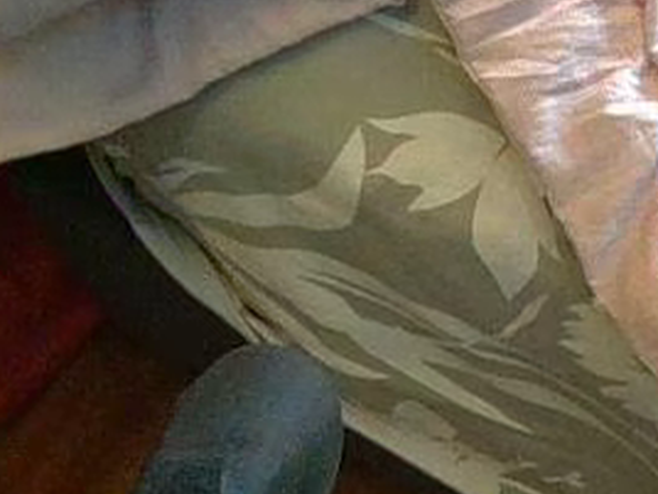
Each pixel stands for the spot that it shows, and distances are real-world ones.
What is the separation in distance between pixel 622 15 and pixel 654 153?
4.2cm

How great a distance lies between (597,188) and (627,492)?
17.6cm

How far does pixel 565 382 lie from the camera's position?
359 millimetres

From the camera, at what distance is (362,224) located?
0.35m

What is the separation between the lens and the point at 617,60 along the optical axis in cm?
29.0

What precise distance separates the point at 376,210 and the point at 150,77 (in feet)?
0.27

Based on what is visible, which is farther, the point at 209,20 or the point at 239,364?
the point at 209,20

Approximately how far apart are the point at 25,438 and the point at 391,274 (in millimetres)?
422

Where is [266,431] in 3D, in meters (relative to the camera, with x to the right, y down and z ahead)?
(-0.005, 0.015, 0.082)

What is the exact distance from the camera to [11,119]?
1.109 feet

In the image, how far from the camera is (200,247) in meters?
0.45

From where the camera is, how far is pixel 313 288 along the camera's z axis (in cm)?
40.2

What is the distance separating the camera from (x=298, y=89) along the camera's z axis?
1.107 feet

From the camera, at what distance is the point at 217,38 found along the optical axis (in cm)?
32.7

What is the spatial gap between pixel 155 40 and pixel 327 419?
0.25 m

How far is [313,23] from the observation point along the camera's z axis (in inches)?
12.71

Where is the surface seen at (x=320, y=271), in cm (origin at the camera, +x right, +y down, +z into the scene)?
(-0.3, 1.0, 39.0)

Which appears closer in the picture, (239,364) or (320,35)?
(239,364)

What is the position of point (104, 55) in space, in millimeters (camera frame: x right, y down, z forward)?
(-68, -58, 327)

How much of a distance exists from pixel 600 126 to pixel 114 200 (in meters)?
0.26
